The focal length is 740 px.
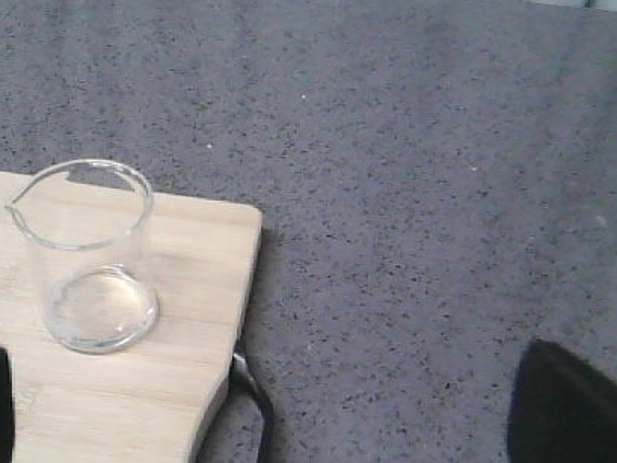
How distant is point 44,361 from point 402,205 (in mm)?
199

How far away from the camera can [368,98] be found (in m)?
0.474

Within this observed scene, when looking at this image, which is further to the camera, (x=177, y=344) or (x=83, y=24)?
(x=83, y=24)

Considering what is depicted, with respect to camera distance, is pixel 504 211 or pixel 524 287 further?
pixel 504 211

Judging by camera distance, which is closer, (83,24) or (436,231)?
(436,231)

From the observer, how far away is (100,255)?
250mm

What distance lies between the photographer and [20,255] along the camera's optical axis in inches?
12.48

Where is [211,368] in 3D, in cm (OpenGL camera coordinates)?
(-3.7, -5.2, -28.2)

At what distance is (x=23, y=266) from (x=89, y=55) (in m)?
0.222

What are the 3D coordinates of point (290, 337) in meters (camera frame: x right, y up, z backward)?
(-0.008, -0.045, -0.321)

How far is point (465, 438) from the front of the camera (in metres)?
0.292

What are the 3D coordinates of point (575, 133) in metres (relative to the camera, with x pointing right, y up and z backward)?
(0.164, 0.061, -0.462)

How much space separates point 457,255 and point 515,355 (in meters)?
0.062

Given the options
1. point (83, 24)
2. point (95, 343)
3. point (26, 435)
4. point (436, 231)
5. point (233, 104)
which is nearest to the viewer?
point (26, 435)

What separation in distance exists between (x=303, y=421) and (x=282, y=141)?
19.0 centimetres

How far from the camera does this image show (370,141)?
438 millimetres

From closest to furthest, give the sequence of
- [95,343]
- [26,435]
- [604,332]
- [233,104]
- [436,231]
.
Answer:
[26,435], [95,343], [604,332], [436,231], [233,104]

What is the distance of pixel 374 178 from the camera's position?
0.411m

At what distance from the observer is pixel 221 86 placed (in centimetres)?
47.1

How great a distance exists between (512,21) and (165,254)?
375mm

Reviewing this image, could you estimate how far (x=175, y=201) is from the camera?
13.91 inches

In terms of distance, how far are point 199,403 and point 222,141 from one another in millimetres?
195

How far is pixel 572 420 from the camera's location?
0.101 m
